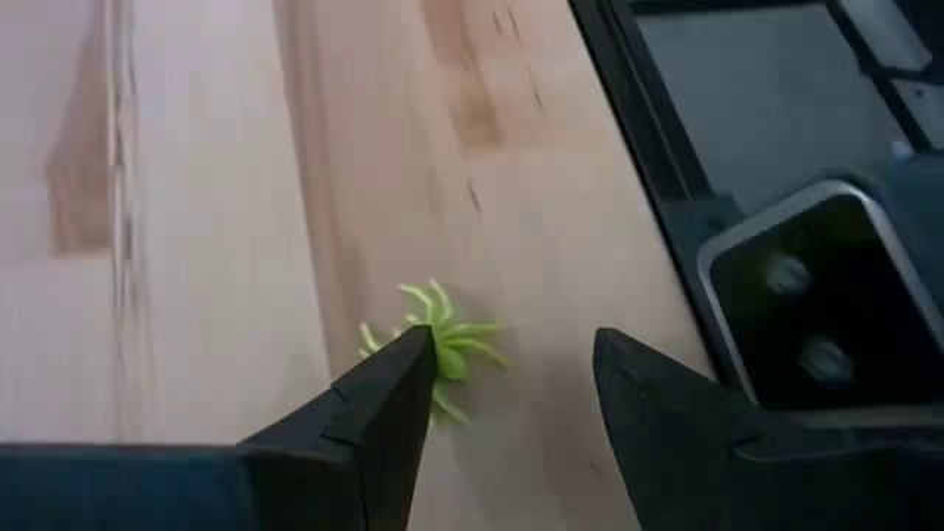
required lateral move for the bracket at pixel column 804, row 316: right
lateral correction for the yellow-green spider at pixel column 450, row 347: left
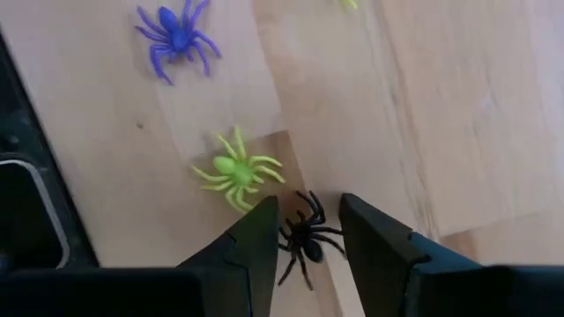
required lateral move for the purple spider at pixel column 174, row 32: left
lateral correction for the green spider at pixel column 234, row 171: left
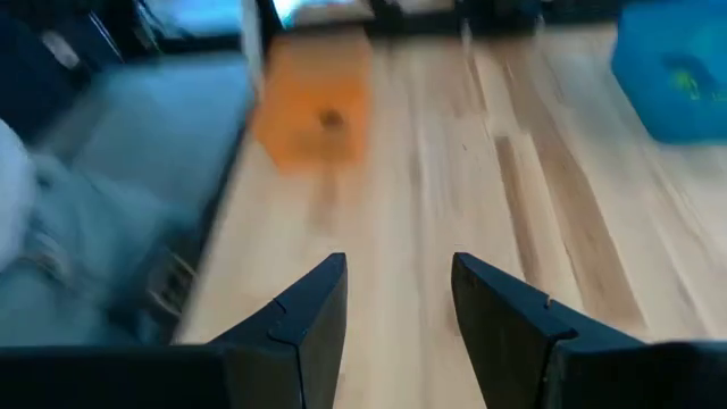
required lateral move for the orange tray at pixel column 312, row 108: left
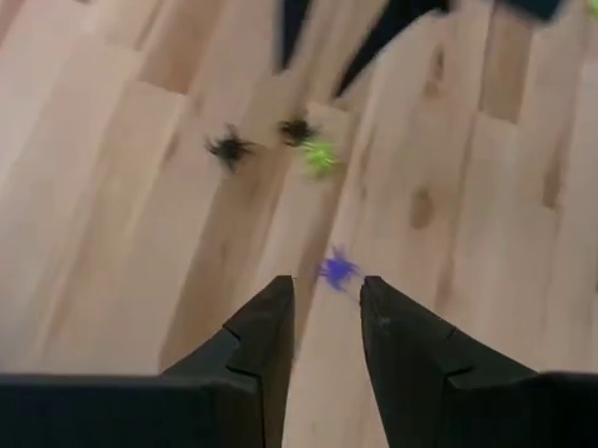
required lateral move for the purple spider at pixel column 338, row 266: right
